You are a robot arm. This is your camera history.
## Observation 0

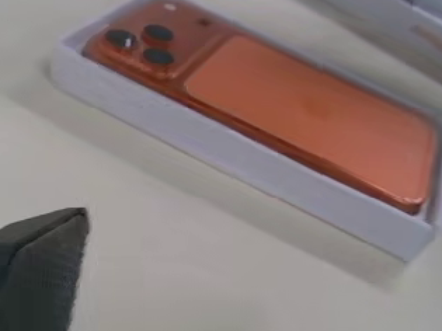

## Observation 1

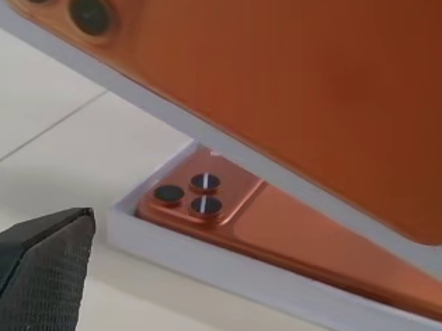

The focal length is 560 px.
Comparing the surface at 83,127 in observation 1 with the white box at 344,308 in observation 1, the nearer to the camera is the white box at 344,308 in observation 1.
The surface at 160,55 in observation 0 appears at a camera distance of 23.4 centimeters.
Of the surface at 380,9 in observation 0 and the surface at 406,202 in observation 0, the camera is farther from the surface at 380,9 in observation 0.
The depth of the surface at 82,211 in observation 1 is 9.9 centimeters.
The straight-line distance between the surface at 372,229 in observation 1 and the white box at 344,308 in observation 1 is 5.3 centimeters.
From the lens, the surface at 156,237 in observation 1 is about 23.4 centimeters away.
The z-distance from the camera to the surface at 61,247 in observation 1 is 8.6 centimeters.
